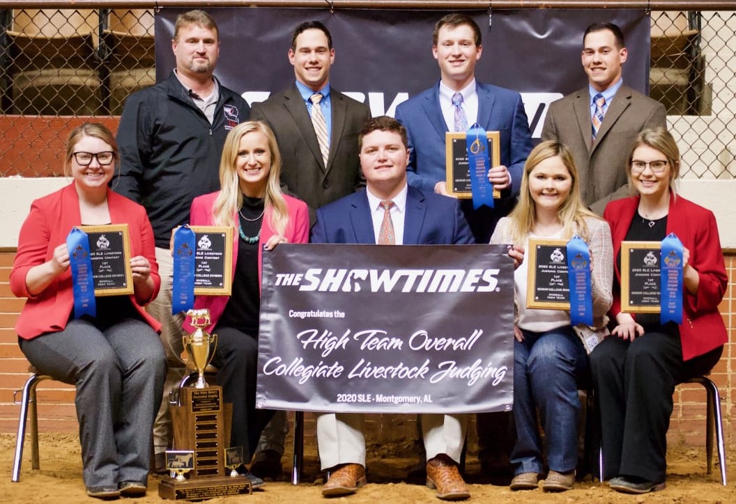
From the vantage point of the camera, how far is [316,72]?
17.1 ft

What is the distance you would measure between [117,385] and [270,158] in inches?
50.6

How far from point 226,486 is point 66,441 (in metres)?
1.95

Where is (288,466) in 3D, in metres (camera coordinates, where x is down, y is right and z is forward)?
(1.10, -0.41, 5.12)

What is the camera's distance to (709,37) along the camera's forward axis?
6.96 metres

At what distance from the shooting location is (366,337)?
442cm

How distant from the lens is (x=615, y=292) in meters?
4.61

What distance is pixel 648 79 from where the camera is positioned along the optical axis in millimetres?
5520

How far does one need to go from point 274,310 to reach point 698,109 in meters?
3.81

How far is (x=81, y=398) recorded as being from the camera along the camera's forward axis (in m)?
4.25

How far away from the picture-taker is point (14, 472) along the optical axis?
4.49 meters

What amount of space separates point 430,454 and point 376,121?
157 centimetres

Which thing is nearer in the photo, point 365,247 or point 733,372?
point 365,247

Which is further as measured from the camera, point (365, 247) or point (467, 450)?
point (467, 450)

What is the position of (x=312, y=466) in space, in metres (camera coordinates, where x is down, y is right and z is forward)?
(1.11, -0.29, 5.16)

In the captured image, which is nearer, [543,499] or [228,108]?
[543,499]

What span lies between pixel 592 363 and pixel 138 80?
3888 mm

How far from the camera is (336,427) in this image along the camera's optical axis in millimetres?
4402

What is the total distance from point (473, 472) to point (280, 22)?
2668mm

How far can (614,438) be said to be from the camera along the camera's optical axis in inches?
172

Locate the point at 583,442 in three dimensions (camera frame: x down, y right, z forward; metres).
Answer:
(0.95, 1.07, 4.96)
